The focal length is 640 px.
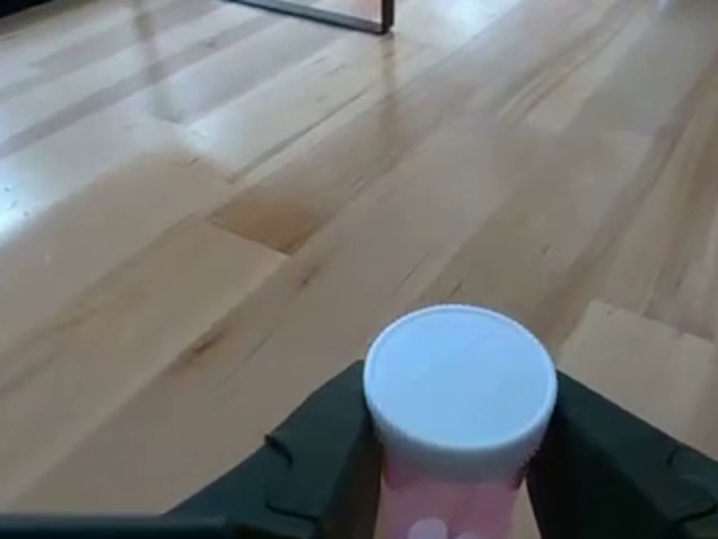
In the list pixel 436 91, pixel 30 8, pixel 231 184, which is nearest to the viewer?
pixel 231 184

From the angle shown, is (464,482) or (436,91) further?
(436,91)

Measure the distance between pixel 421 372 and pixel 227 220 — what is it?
0.15m

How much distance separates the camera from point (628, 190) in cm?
22.3

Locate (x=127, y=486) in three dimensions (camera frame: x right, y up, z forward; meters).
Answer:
(-0.052, -0.049, 0.147)

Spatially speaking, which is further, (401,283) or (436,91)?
(436,91)

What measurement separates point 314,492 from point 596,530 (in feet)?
0.11

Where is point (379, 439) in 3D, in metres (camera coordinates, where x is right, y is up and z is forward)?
(0.003, -0.023, 0.087)

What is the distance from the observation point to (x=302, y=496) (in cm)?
6.2

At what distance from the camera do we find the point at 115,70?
1.045 ft

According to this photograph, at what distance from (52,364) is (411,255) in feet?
0.35

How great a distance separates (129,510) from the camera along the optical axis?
14.2 centimetres

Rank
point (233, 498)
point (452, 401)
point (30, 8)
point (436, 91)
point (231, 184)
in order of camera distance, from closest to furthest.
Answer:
1. point (233, 498)
2. point (452, 401)
3. point (231, 184)
4. point (436, 91)
5. point (30, 8)

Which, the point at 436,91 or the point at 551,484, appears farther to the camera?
the point at 436,91

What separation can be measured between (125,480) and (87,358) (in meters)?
0.04

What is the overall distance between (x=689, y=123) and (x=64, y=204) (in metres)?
0.25

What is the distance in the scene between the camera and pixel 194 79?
1.010 ft

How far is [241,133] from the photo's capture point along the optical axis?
0.873 ft

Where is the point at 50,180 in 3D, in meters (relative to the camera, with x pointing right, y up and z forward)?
(-0.115, 0.033, 0.246)

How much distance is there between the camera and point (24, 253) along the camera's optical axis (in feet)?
0.70

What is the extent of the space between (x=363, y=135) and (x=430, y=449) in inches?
7.73

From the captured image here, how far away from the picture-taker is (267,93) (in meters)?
0.29

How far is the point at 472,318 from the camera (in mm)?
95
